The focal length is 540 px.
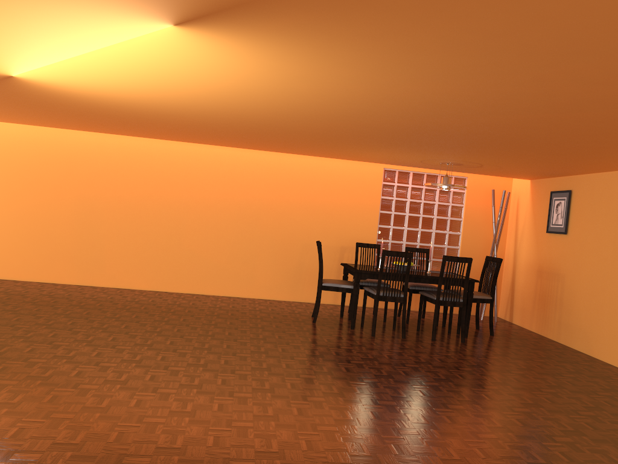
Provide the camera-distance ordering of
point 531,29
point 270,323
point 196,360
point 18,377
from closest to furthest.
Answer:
point 531,29, point 18,377, point 196,360, point 270,323

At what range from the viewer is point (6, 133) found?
19.7ft

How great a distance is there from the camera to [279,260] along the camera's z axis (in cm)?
643

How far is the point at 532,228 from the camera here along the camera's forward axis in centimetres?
617

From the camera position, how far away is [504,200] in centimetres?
631

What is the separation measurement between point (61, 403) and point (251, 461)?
1077 millimetres

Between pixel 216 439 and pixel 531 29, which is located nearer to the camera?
pixel 531 29

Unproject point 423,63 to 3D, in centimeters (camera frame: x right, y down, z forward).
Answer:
(48, -70, 222)

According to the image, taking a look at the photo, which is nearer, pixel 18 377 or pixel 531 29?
pixel 531 29

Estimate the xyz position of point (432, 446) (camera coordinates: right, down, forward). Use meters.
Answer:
(0.59, 1.03, 2.57)

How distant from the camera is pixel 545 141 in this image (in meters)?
3.71

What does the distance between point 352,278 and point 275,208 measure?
1.27 metres

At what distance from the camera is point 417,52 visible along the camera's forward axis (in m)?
2.08

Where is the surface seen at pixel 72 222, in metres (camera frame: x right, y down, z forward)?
(-2.71, -0.11, 6.12)

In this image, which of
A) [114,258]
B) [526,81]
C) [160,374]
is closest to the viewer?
[526,81]

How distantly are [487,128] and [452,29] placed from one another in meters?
1.79

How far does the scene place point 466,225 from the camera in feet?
21.9

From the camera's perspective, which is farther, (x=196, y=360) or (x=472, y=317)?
(x=472, y=317)

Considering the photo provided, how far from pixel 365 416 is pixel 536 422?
101cm

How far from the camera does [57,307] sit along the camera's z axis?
487cm

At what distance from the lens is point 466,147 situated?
14.2 feet

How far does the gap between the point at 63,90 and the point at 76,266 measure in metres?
3.11

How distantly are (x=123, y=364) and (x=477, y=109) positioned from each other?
2622 mm
